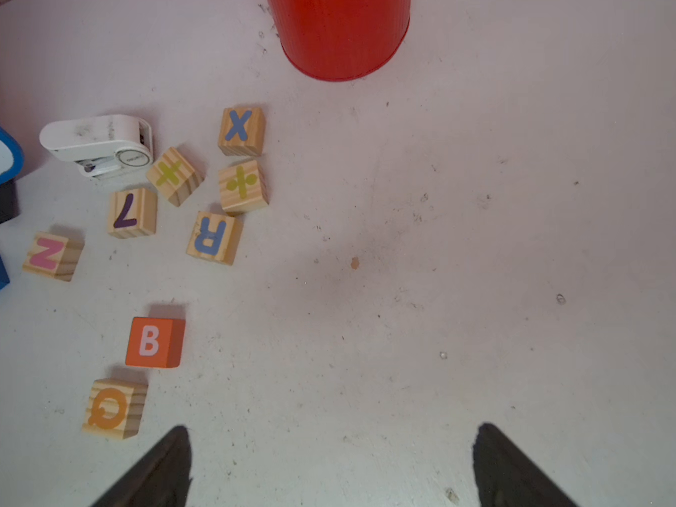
Q1. What depth would a depth sensor at the camera report for the spot at (x=368, y=257) in centimetres? Round it.
A1. 23

Q2. So how far away from us is the spot at (x=19, y=238) in this picture in centimetres? Round it.
A2. 27

Q3. Tell me the distance between the spot at (x=546, y=498) and the spot at (x=634, y=369). Use centimetres. Round it.
A3. 18

Q4. How far away does the spot at (x=132, y=412) sit from the point where this was shot in centimetres? Round it.
A4. 22

Q5. Which one is farther, camera-wise: the spot at (x=438, y=297) or the spot at (x=38, y=38)?
A5. spot at (x=38, y=38)

Q6. is the spot at (x=546, y=498) closer than 4 cm to the camera
A6. no

